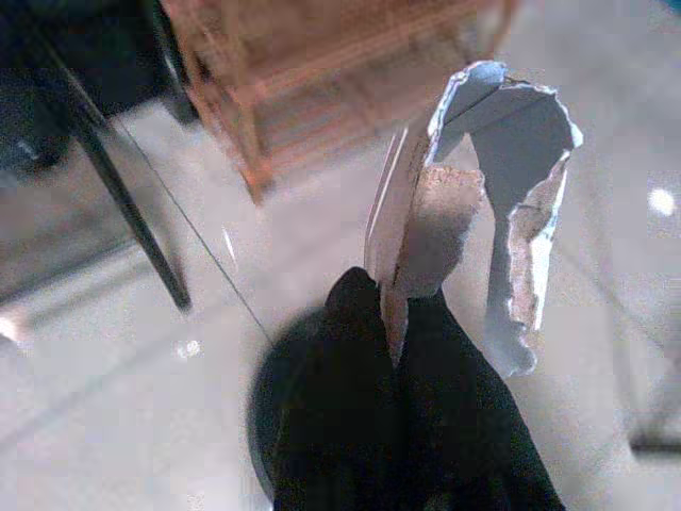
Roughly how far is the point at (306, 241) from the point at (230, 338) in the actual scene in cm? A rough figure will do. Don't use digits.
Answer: Twenty-one centimetres
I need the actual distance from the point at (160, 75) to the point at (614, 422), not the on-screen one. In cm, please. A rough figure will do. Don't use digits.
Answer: Ninety-nine centimetres
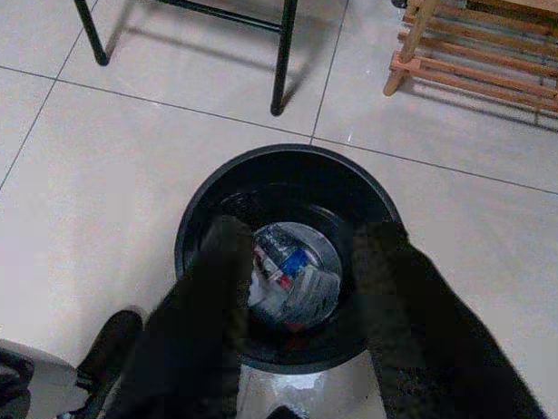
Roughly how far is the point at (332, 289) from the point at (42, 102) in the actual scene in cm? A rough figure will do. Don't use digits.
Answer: Sixty-eight centimetres
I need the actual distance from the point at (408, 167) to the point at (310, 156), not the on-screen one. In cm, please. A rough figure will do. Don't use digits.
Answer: Thirty-three centimetres
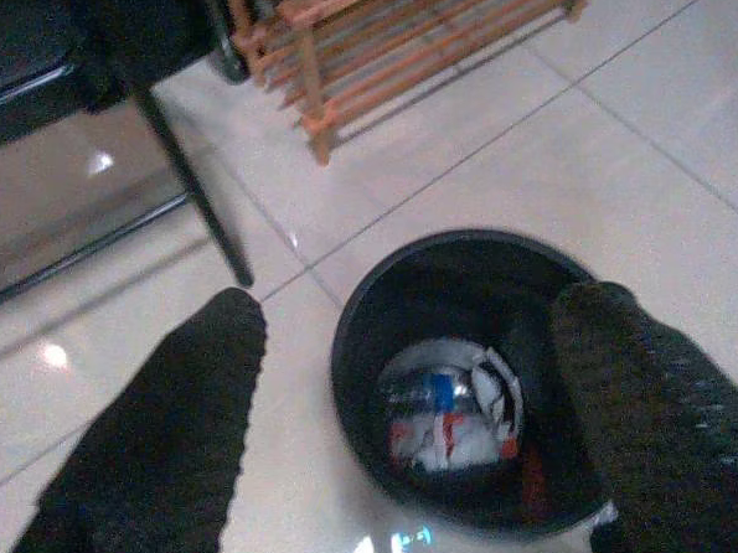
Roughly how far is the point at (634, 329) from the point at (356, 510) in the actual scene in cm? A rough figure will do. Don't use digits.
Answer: Fifty-eight centimetres
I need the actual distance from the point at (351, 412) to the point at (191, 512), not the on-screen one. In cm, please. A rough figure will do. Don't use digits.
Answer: Thirty-seven centimetres
